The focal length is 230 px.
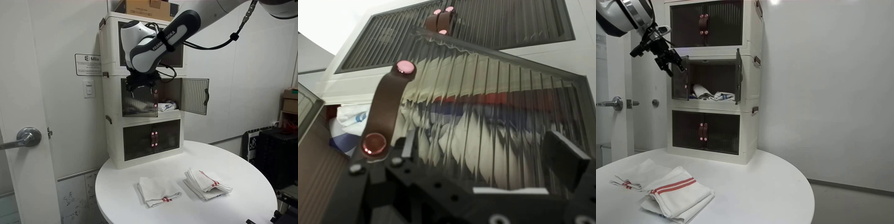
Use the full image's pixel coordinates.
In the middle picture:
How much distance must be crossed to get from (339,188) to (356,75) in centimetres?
33.5

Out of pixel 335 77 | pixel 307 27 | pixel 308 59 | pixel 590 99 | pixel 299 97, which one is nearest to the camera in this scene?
pixel 590 99

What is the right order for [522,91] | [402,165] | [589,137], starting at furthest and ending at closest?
[522,91]
[589,137]
[402,165]

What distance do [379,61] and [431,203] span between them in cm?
36.0

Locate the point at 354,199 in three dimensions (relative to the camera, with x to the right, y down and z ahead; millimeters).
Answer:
(-37, 35, 89)

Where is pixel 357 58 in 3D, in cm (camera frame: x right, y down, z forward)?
(-17.5, -10.4, 43.7)

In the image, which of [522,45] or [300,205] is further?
[300,205]

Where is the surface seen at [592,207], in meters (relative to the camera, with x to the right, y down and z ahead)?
(0.051, 0.033, 0.081)

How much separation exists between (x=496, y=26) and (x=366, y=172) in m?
0.33

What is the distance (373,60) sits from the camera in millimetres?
414

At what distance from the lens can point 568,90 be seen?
262mm

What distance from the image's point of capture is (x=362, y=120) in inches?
13.78

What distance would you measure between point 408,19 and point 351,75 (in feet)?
0.57

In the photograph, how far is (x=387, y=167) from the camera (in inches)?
4.41

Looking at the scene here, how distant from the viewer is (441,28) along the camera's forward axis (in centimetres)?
40.2

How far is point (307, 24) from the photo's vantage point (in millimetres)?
663

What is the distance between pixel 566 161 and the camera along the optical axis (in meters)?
0.14

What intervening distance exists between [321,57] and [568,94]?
126.1 cm

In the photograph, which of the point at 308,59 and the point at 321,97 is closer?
the point at 321,97

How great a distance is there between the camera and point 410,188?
0.10m

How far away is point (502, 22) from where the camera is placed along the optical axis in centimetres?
37.1
